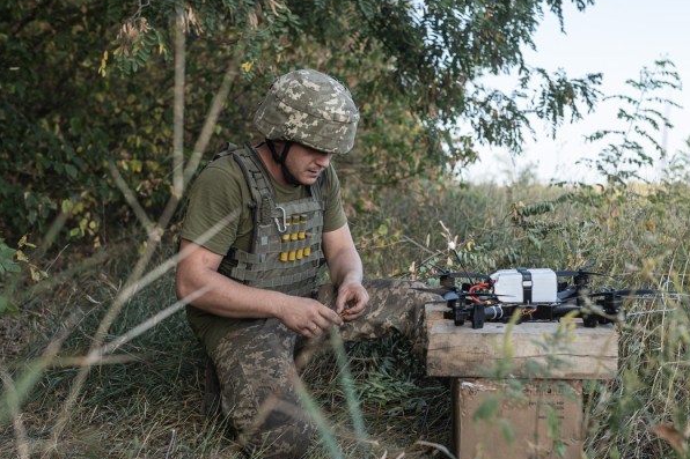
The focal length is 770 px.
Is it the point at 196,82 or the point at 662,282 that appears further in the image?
the point at 196,82

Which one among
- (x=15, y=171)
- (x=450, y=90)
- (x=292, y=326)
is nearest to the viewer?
(x=292, y=326)

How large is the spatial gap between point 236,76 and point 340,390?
3499 millimetres

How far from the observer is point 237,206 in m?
3.44

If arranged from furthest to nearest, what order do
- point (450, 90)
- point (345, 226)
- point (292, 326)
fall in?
point (450, 90) → point (345, 226) → point (292, 326)

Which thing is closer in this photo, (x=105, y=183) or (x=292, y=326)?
(x=292, y=326)

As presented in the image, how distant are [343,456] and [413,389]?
0.69 meters

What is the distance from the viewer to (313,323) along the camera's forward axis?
328 centimetres

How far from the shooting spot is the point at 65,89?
676cm

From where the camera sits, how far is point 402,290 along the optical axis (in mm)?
3869

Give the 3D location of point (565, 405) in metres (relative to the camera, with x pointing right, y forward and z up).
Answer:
(0.76, 2.62, -0.61)

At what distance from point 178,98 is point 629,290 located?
2.01m

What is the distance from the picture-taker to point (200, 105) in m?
7.21

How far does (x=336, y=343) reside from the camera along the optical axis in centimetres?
349

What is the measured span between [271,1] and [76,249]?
356 centimetres

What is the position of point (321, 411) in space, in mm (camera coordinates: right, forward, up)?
(-114, 3723, -875)

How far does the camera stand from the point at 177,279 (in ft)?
11.0

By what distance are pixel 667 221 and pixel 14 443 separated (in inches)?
149

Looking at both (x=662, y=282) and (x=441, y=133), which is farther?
(x=441, y=133)

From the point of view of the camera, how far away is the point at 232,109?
672cm

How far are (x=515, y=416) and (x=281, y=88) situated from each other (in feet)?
5.81

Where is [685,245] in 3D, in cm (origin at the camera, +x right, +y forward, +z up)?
(190, 422, -9)

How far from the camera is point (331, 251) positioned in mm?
4043
